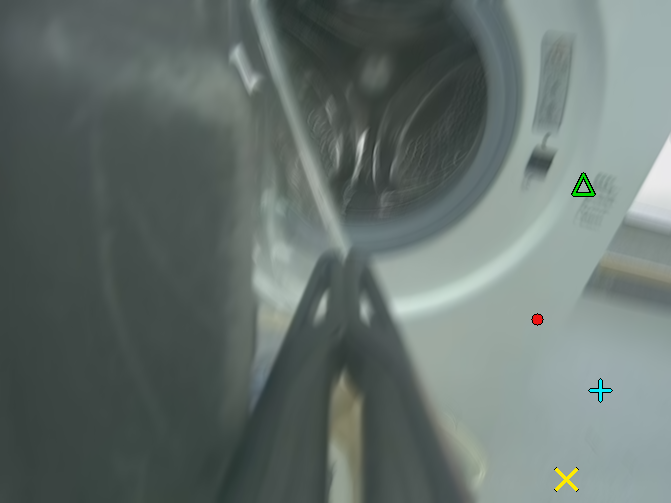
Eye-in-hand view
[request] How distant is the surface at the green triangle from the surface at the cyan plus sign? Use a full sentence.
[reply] distance from the surface at the cyan plus sign to the surface at the green triangle is roughly 0.655 metres
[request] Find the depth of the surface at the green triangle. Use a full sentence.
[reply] The distance from the camera to the surface at the green triangle is 0.396 metres.
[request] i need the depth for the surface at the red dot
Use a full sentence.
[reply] The distance from the camera to the surface at the red dot is 0.486 metres.
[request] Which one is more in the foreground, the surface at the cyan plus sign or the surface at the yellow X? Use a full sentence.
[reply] Measured from the camera, the closer of the surface at the cyan plus sign and the surface at the yellow X is the surface at the yellow X.
